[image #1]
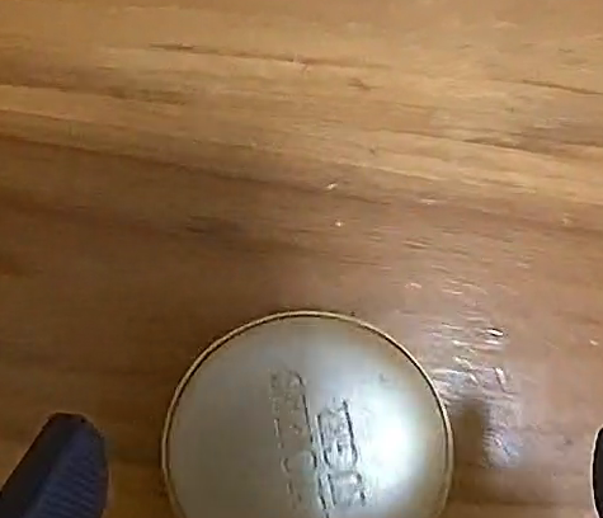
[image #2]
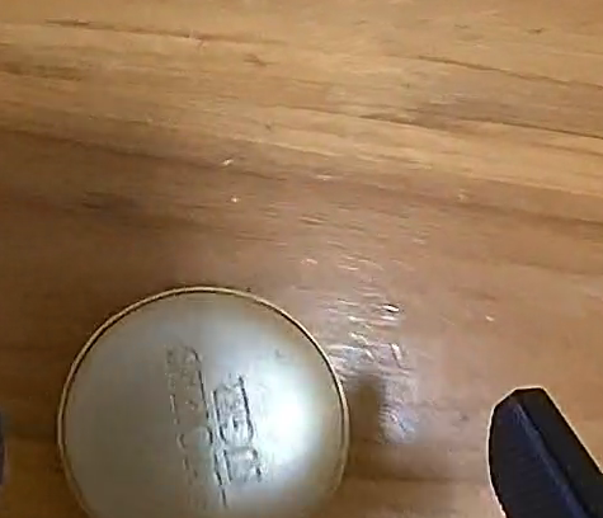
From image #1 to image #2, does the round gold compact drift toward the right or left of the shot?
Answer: left
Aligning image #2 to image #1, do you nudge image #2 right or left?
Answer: right
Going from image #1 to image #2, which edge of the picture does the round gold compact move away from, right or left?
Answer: right
